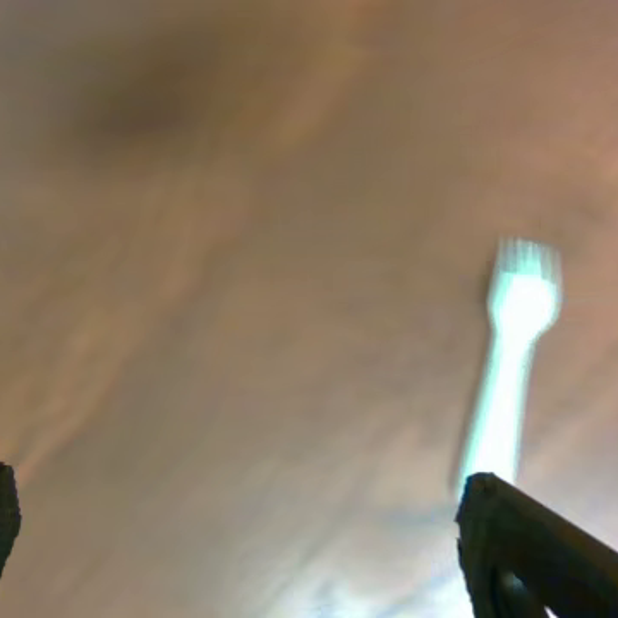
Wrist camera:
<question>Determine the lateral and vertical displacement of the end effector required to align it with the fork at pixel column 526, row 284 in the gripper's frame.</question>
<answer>right by 169 mm / down by 51 mm</answer>
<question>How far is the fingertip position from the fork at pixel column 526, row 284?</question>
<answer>approx 288 mm</answer>
